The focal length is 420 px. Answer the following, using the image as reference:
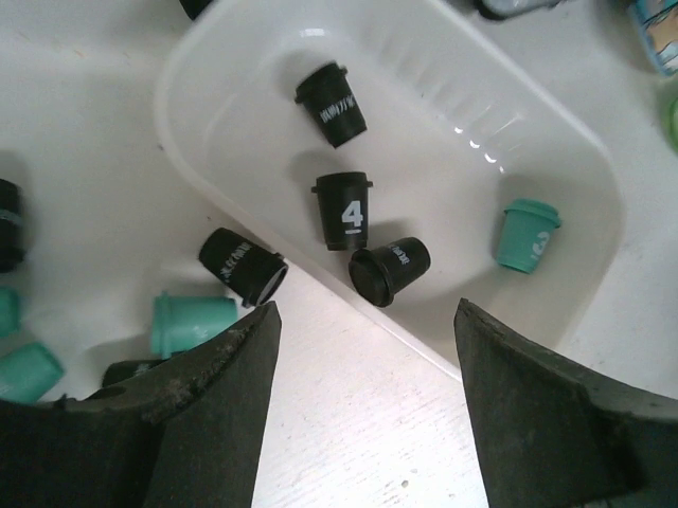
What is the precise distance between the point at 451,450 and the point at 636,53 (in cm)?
34.5

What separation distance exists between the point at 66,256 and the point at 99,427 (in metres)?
0.213

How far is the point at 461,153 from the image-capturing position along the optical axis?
0.286 m

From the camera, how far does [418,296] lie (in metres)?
0.269

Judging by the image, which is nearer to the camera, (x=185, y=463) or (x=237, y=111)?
(x=185, y=463)

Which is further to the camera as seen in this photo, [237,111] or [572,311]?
[237,111]

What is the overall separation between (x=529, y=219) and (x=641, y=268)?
126 mm

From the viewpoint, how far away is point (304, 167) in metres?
0.260

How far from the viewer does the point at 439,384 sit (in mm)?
267

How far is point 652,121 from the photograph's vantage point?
33.2cm

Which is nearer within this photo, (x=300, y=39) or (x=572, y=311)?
(x=572, y=311)

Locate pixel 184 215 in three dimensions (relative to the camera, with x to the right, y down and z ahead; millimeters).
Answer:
(-91, -24, 244)

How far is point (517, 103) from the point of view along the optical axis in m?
0.243

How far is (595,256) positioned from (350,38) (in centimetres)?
20.3

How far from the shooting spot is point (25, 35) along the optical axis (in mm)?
235

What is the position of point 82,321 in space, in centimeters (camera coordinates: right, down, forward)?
(-14.2, 3.6, 22.6)

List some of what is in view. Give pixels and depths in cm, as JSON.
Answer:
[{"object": "black capsule", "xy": [244, 265], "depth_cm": 21.9}, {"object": "teal capsule", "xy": [527, 235], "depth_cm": 26.2}]

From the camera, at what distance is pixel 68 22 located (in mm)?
240
